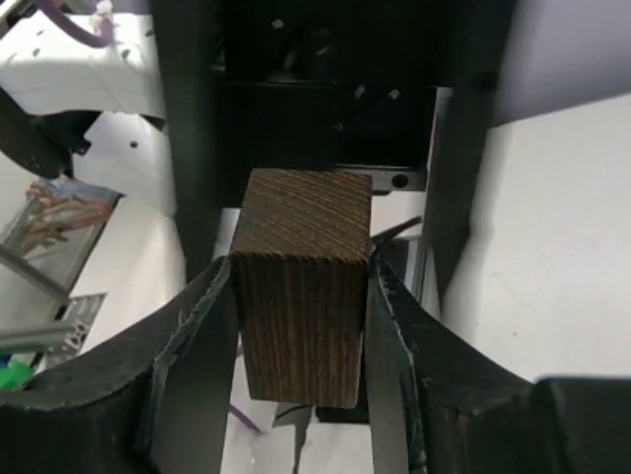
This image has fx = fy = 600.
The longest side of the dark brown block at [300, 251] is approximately 6 centimeters.
